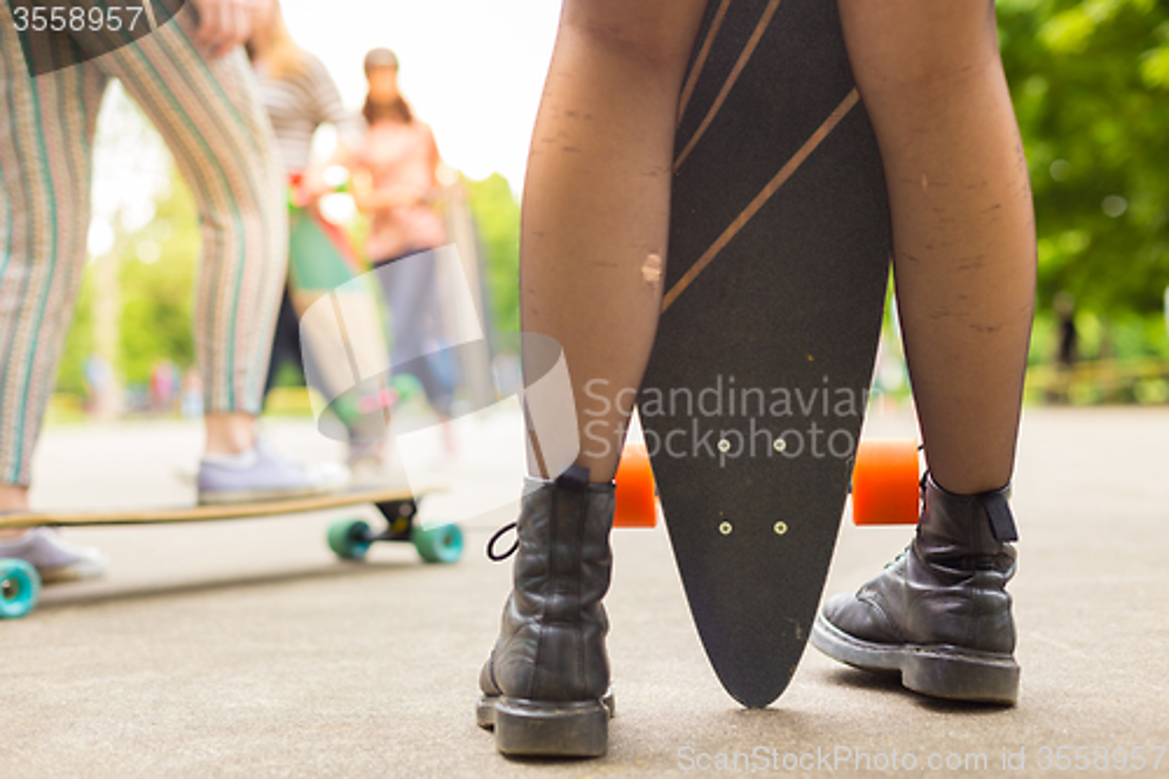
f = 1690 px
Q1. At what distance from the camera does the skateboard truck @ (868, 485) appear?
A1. 1484mm.

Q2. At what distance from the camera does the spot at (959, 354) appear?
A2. 1370mm.

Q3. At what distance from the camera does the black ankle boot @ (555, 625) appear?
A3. 1311mm.

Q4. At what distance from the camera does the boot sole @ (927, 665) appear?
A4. 1390mm.

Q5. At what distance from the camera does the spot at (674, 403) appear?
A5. 1412mm.

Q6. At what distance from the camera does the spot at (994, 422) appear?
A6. 1379mm.

